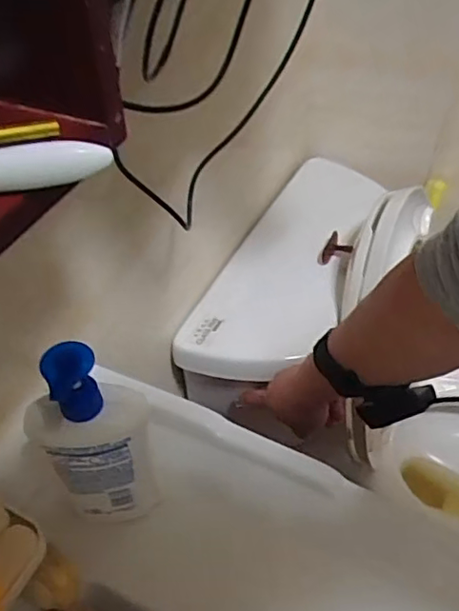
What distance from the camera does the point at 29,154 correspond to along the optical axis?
265 mm

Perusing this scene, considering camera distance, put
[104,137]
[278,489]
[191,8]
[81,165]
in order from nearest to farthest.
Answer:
[81,165] → [104,137] → [278,489] → [191,8]

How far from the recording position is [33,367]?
52.7 cm

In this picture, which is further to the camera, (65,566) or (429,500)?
(429,500)

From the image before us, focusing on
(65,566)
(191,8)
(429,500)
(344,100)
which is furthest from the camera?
(429,500)

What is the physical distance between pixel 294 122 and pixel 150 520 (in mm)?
715

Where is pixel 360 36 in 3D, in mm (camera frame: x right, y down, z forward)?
(187, -388, 894)

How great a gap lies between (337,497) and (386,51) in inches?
28.90

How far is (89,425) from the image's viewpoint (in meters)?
0.398

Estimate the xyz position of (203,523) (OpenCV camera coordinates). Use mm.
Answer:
(-23, 189, 480)

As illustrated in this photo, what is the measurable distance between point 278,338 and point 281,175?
38.3cm

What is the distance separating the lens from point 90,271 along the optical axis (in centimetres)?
56.7

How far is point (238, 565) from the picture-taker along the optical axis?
0.459 meters

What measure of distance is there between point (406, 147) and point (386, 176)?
0.207 ft

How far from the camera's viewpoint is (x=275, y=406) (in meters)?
0.680

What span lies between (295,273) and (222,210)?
0.231m

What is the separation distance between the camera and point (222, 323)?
78.2cm

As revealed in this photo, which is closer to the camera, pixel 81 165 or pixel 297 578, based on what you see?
pixel 81 165

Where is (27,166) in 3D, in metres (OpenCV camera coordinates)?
(-0.094, -0.064, 0.265)

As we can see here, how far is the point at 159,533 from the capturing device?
0.478 m

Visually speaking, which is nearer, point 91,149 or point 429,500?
point 91,149

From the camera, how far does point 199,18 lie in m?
0.637

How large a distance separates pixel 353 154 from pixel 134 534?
0.816 metres
